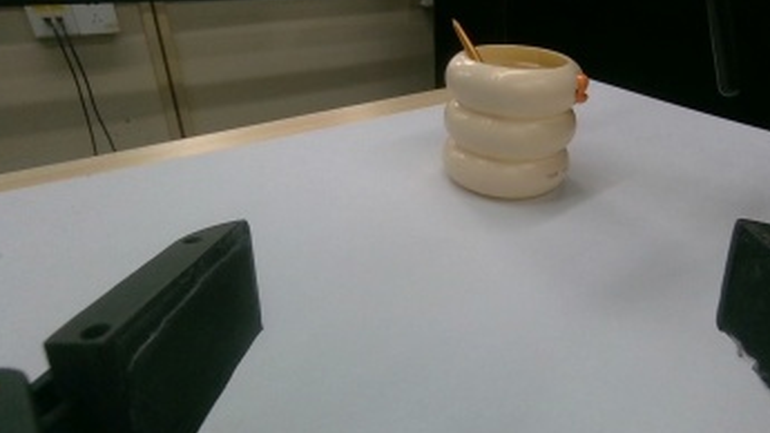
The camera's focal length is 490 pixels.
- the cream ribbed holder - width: 9.6 centimeters
